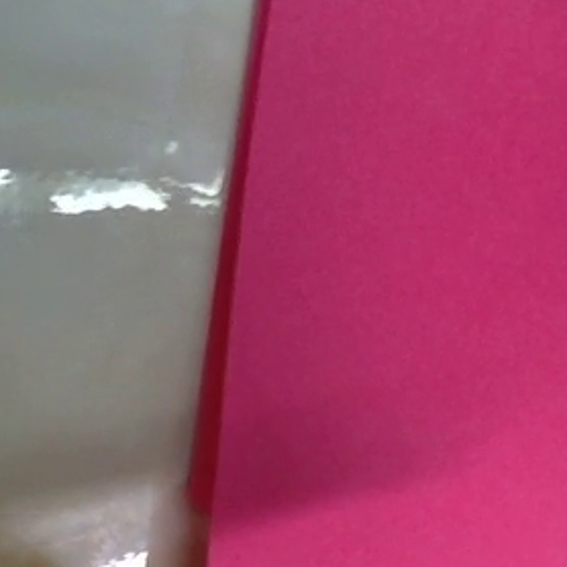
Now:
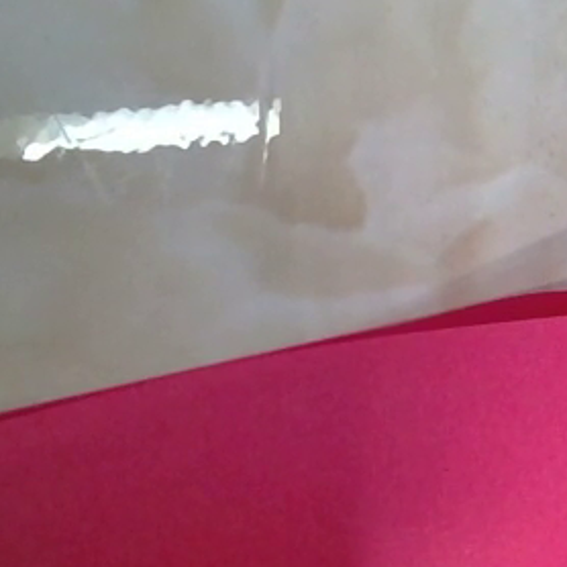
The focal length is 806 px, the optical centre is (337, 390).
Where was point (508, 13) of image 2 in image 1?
out of view
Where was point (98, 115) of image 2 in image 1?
out of view
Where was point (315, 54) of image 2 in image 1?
out of view
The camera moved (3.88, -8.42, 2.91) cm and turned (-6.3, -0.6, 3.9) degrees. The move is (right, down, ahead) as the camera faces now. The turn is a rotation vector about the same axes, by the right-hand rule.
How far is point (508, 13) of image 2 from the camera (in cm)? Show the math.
Same point in image 1: out of view, so can't triangulate
Depth by eye: about 8.0 cm
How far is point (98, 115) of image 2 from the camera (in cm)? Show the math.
Same point in image 1: out of view, so can't triangulate
Depth by eye: about 5.9 cm
